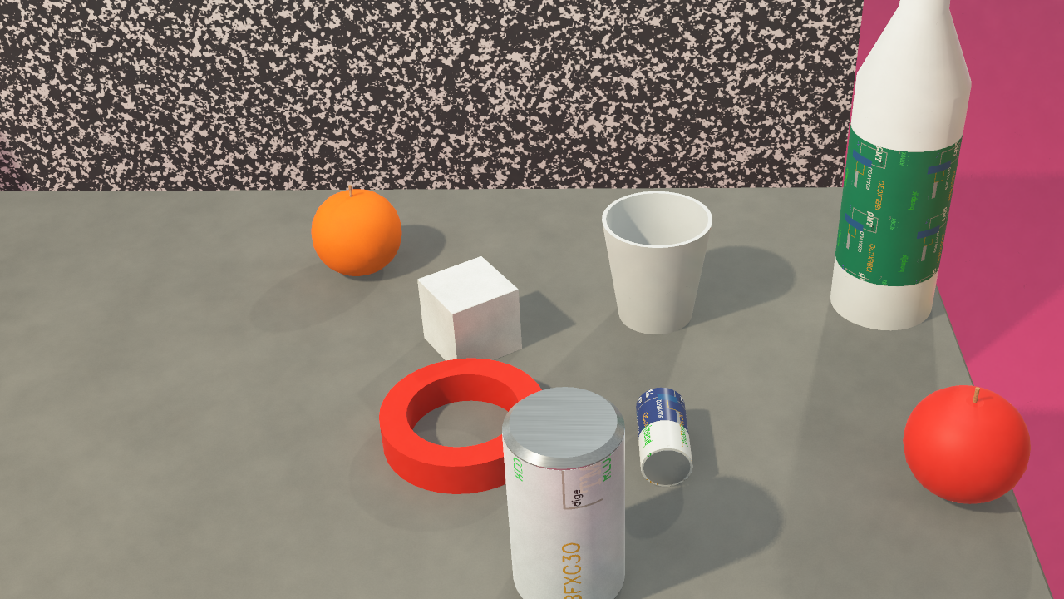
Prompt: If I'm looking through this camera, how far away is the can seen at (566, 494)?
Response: 62.5 centimetres

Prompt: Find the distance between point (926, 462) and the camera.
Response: 72.0 centimetres

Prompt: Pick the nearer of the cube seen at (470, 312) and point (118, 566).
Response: point (118, 566)

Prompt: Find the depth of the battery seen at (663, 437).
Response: 75.8 centimetres

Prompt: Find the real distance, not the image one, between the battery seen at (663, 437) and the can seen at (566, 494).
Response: 15.0 centimetres

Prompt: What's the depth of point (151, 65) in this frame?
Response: 139.7 centimetres

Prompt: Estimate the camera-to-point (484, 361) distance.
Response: 84.6 centimetres

